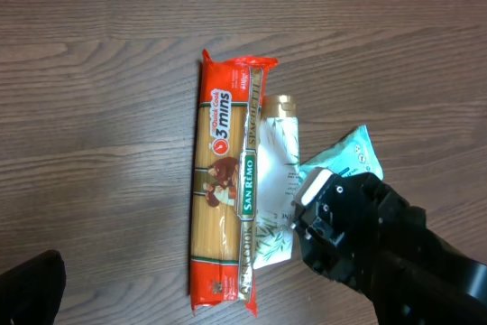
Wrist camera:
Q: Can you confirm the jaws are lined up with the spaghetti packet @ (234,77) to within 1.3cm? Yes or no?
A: No
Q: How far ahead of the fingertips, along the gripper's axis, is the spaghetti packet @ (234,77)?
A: 273mm
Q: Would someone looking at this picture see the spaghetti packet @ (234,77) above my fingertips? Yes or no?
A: Yes
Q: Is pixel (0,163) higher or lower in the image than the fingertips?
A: Higher
